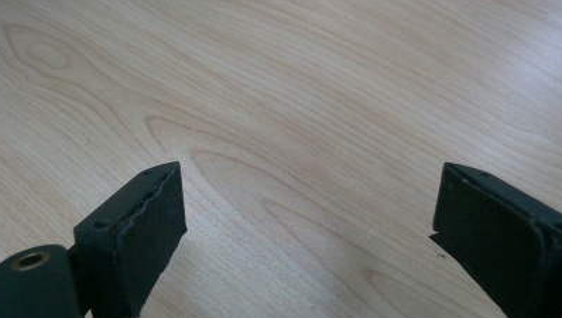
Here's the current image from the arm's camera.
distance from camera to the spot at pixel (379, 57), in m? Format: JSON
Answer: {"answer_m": 0.190}
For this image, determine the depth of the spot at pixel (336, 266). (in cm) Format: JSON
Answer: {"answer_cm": 12.0}
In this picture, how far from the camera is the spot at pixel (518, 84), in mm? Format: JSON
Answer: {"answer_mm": 197}
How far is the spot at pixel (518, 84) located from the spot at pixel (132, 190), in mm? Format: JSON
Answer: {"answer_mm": 233}
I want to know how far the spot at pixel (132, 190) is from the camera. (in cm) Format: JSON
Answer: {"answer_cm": 7.6}
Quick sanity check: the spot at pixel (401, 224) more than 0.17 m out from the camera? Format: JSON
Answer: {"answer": false}
